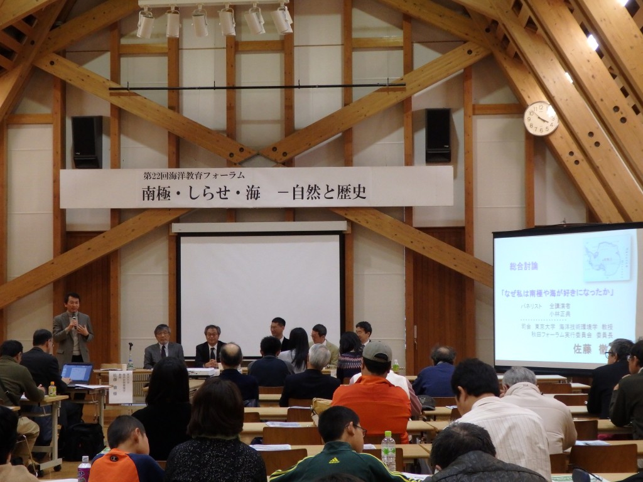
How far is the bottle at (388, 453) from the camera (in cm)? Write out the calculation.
Edge pixels: (389, 430), (389, 470)
True size ≈ 18.6 cm
Size in the image = 470 − 430 = 40 px
Focal length ≈ 1000 px
Depth = focal length × true size / size in the image = 1000 × 18.6 / 40 = 465.0 cm
